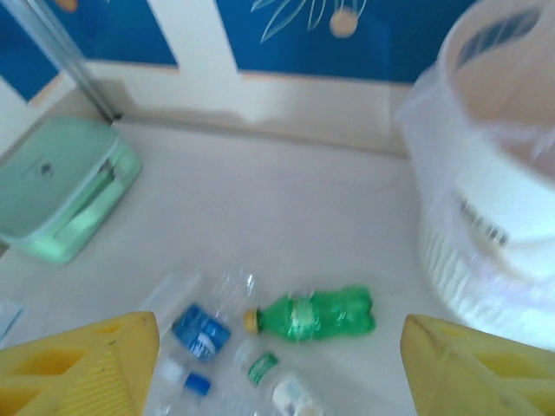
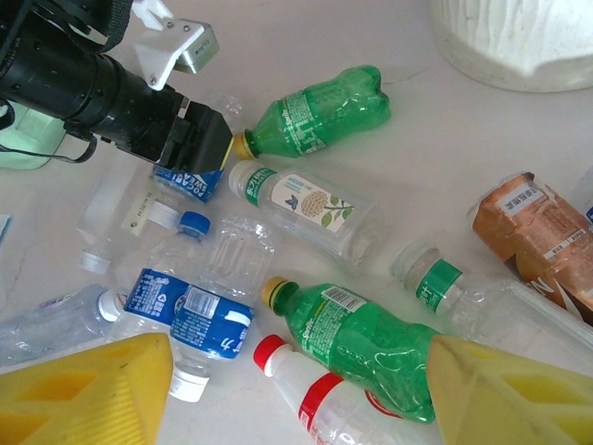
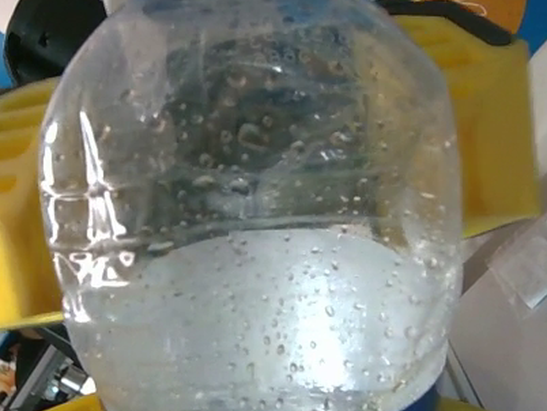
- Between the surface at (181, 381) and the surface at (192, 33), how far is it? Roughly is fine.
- 4cm
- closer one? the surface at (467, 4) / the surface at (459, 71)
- the surface at (459, 71)
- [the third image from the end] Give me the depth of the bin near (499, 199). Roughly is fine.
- 19cm
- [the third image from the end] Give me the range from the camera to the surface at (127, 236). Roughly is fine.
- 60cm
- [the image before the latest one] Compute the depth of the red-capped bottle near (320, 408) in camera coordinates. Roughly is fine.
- 25cm
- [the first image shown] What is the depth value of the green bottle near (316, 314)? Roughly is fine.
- 40cm
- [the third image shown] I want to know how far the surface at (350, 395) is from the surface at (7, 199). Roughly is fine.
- 5cm
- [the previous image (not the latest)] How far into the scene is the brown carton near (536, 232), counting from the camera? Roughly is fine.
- 23cm
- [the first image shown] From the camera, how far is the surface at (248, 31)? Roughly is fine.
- 51cm
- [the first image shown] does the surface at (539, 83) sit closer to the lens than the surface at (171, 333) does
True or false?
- true
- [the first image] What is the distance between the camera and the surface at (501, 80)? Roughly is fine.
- 33cm
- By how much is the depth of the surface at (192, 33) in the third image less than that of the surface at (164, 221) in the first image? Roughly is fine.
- 53cm
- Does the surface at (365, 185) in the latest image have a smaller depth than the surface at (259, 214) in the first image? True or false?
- true
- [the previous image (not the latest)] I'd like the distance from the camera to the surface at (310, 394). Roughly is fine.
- 26cm
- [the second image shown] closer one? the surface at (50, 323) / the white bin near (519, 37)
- the white bin near (519, 37)
